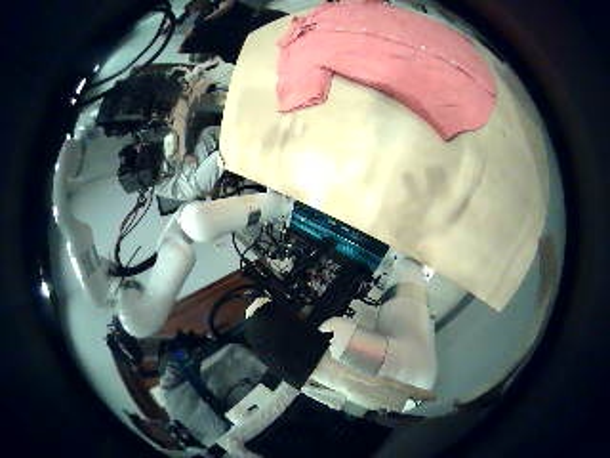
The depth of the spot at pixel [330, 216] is 421 millimetres.
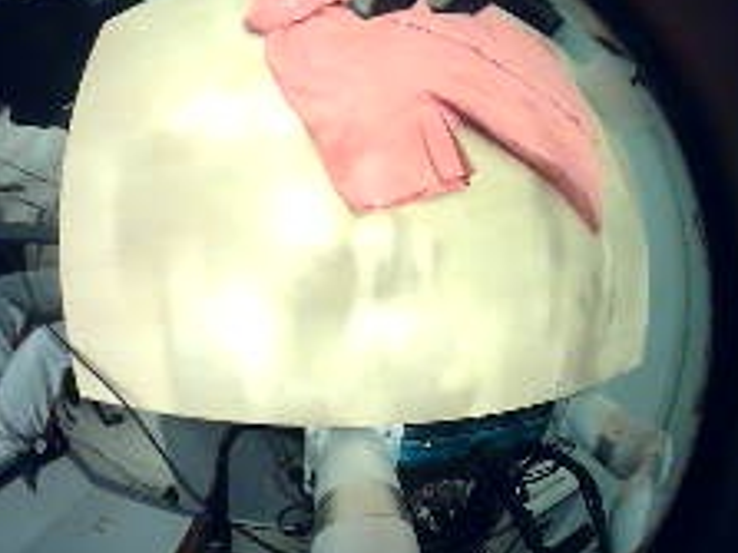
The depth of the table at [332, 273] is 260 millimetres.
